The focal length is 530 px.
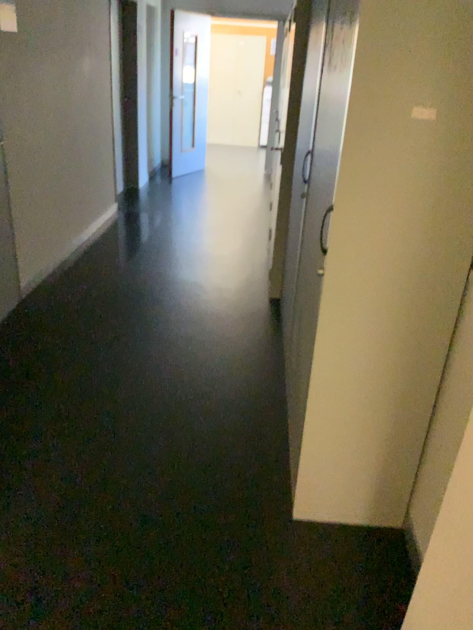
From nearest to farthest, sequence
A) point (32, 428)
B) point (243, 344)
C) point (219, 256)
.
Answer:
point (32, 428)
point (243, 344)
point (219, 256)

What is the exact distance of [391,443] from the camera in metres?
1.75

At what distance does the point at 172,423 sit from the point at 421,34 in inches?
70.8

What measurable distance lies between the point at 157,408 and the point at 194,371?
14.6 inches

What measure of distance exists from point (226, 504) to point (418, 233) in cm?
122

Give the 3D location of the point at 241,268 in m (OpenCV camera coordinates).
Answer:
(0.05, -0.32, 4.19)

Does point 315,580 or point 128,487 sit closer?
point 315,580

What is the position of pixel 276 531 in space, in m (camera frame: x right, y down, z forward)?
(0.14, 0.80, 1.89)

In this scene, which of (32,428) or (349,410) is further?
(32,428)

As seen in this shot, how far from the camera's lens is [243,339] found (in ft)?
10.4

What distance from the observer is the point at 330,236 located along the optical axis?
1.54m

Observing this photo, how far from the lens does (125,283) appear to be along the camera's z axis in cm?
386

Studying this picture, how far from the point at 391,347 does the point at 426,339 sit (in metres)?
0.10

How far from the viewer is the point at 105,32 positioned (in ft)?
15.3

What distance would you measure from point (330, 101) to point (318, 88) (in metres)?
0.25

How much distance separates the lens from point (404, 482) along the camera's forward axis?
1.84m

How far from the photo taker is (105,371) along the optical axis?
109 inches

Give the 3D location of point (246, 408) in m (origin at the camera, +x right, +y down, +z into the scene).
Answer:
(0.05, 0.48, 2.54)

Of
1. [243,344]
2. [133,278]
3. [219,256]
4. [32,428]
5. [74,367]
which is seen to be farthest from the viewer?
[219,256]

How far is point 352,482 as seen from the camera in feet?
6.07

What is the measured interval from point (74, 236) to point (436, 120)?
11.4 ft

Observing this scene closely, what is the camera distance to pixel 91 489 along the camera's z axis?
2.04 m

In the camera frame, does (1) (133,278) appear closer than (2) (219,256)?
Yes
